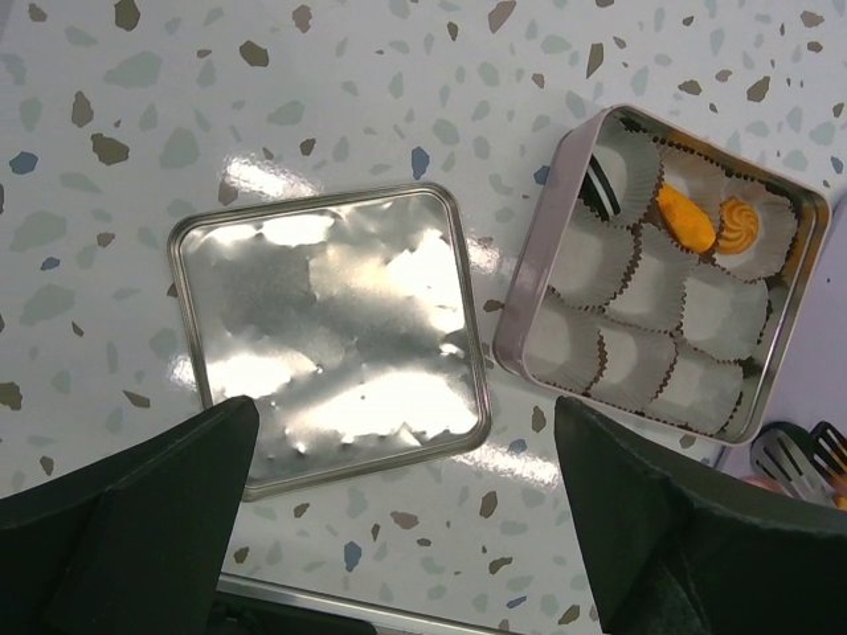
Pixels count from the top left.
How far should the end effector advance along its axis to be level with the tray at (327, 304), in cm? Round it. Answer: The forward distance from the fingertips along the gripper's axis to the tray at (327, 304) is 16 centimetres.
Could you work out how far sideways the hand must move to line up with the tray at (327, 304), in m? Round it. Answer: The side offset from the fingertips to the tray at (327, 304) works out to 0.06 metres to the left.
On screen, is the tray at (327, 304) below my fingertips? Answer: No.
